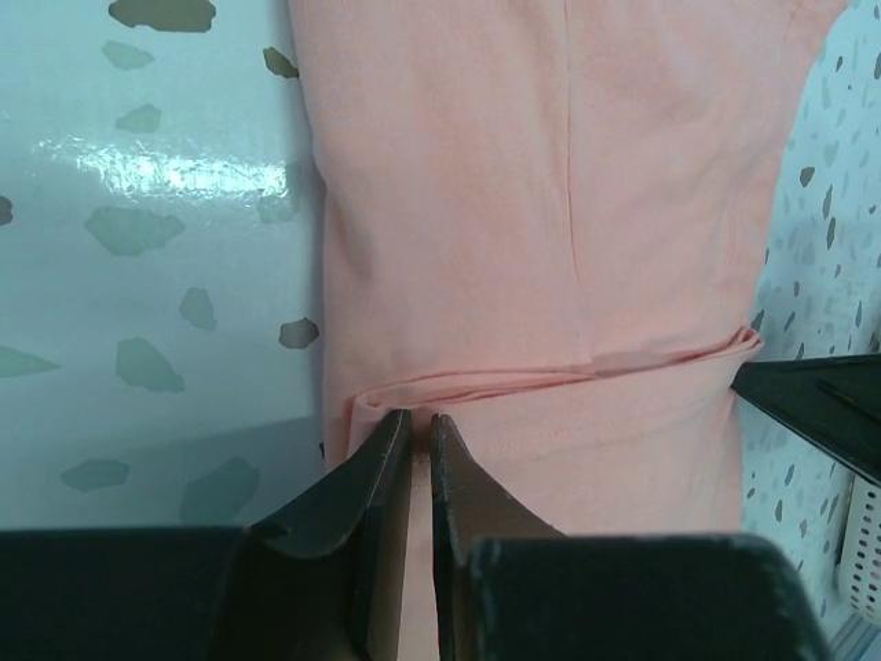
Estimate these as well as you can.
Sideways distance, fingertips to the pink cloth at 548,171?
1.6 in to the right, roughly.
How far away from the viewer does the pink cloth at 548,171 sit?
Roughly 6.8 in from the viewpoint.
